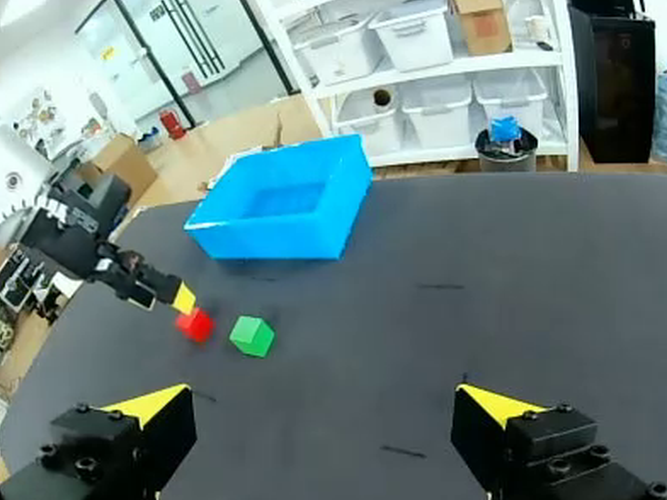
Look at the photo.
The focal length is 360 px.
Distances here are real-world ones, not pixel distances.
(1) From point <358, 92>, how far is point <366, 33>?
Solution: 0.43 metres.
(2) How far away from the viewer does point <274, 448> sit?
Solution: 0.28 metres.
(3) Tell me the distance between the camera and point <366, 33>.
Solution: 1.25 metres.
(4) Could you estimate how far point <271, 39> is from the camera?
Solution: 3.12 metres.
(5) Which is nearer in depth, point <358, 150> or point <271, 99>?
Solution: Point <358, 150>.
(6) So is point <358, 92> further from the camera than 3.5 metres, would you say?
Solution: No.
